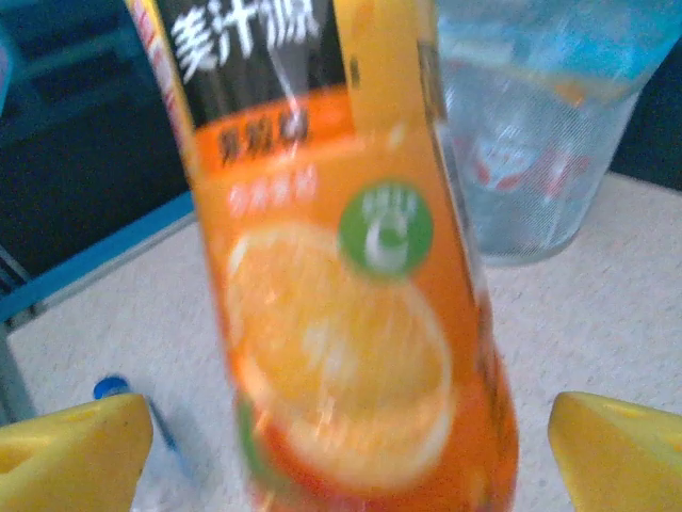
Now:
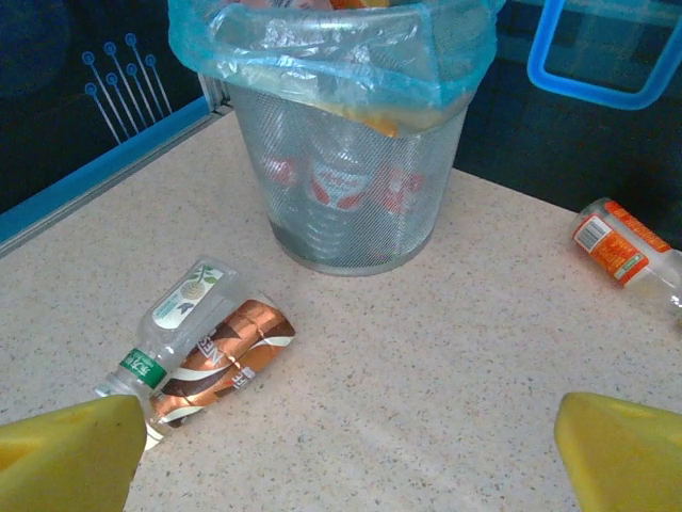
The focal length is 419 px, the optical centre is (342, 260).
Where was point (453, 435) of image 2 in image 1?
hidden
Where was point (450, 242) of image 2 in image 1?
[599, 238]
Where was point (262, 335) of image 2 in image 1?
hidden
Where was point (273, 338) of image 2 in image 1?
hidden
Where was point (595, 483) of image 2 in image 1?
on the gripper
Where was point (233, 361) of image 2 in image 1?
hidden
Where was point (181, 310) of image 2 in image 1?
hidden
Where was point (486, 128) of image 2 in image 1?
[639, 123]
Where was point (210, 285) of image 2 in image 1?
hidden
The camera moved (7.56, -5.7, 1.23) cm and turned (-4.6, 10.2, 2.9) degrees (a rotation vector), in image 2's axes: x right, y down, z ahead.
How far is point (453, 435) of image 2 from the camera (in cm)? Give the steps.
Same point in image 1: hidden, so can't triangulate
Depth by eye ~ 36.4 cm
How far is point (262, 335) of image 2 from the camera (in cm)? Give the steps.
Same point in image 1: hidden, so can't triangulate
Depth by eye ~ 37.4 cm
